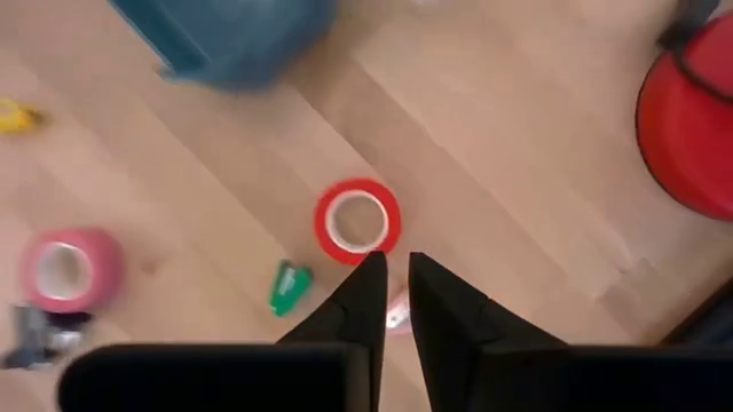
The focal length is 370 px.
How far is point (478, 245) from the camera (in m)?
0.280
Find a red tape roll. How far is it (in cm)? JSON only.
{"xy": [357, 221], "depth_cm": 28.5}
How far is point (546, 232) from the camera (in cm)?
27.6
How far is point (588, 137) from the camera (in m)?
0.274
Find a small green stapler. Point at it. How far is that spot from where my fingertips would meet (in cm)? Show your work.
Where the fingertips would meet: at (400, 268), depth ≈ 10.9 cm
Small green stapler: at (290, 285), depth ≈ 27.4 cm
Forward = object depth - fingertip depth = 27.4 - 10.9 = 16.5 cm
Right of the fingertips ≈ -6.5 cm
Down from the fingertips ≈ 4.1 cm
Straight-line distance = √(forward² + right² + down²) = √(16.5² + (-6.5)² + 4.1²) = 18.2 cm
